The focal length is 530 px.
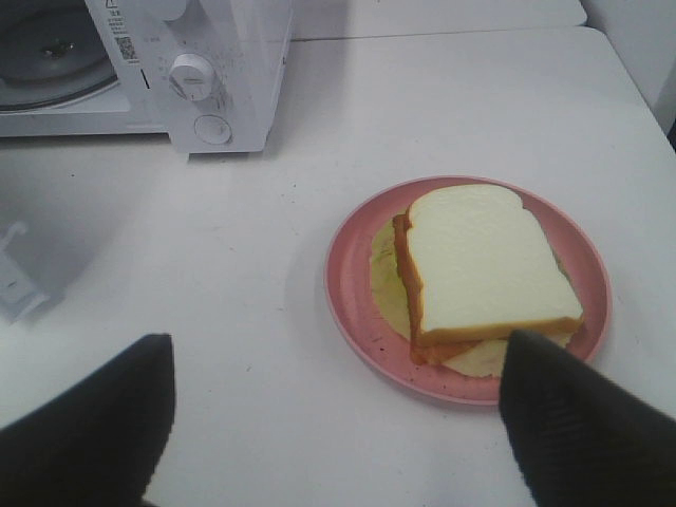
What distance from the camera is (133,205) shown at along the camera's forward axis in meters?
0.52

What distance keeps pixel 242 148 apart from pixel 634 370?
385mm

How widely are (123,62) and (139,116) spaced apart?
0.06 m

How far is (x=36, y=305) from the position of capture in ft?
1.47

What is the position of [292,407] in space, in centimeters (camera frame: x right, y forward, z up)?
(-3.2, 37.1, -12.2)

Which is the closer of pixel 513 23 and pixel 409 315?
pixel 409 315

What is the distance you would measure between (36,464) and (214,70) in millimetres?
434

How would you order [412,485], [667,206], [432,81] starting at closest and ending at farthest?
[412,485] → [667,206] → [432,81]

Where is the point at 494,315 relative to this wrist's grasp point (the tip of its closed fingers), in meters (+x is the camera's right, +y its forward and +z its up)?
(0.103, 0.229, -0.023)

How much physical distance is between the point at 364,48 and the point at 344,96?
106 mm

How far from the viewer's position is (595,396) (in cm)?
8.8

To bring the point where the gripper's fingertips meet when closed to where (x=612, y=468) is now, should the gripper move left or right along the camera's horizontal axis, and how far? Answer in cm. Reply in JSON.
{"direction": "right", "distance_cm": 4.1}

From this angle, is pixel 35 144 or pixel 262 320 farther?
pixel 35 144

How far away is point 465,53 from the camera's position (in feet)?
2.14

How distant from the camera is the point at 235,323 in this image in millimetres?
419

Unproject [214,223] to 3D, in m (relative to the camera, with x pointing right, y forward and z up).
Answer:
(-0.115, 0.493, 0.009)

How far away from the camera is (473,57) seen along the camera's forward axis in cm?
64.4

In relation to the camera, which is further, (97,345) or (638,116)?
(638,116)

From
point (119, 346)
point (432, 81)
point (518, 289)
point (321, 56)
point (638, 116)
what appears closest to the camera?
point (518, 289)

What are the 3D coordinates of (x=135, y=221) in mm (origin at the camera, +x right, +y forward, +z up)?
(-192, 502, 11)

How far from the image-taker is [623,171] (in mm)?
501

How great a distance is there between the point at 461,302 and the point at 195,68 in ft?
0.94

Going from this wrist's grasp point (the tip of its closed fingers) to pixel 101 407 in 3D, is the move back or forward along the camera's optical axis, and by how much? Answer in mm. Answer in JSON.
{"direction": "back", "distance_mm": 35}

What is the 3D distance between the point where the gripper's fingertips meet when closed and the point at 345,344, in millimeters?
285

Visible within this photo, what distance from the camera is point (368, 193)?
0.50 metres

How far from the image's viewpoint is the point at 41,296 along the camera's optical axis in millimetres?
451

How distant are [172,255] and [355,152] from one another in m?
0.21
